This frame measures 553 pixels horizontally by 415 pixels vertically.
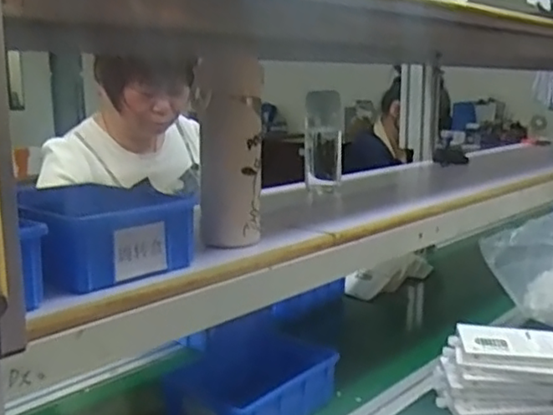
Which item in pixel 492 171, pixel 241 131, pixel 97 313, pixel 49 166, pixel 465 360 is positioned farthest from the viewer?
pixel 492 171

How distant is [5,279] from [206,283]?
24.4 cm

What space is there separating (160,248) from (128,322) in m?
0.072

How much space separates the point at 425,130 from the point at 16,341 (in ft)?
4.040

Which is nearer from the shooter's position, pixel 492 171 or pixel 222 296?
pixel 222 296

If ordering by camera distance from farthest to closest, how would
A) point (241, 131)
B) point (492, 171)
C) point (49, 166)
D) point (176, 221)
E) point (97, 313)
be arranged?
point (492, 171) > point (49, 166) > point (241, 131) > point (176, 221) > point (97, 313)

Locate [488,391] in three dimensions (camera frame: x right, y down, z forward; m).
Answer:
(0.244, 0.212, 0.743)

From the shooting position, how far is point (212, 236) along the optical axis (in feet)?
2.163

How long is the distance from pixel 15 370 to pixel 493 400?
0.541 metres

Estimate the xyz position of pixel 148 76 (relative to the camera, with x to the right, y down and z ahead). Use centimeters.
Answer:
(-22.6, -23.1, 111.7)

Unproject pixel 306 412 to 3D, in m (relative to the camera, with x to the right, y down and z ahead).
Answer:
(0.036, 0.244, 0.756)

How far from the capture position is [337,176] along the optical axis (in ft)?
3.345

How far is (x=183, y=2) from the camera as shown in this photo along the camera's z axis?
0.556 meters

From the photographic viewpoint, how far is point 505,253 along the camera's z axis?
100.6cm

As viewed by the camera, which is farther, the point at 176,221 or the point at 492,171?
the point at 492,171

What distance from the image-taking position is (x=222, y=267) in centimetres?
59.4

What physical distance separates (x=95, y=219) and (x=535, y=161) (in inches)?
48.05

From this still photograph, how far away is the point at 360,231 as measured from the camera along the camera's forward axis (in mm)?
734

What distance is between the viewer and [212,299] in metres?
0.567

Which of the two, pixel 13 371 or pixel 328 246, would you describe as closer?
pixel 13 371

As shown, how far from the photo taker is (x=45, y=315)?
452mm

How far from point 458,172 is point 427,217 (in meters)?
0.548

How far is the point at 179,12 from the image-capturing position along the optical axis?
55.8 cm
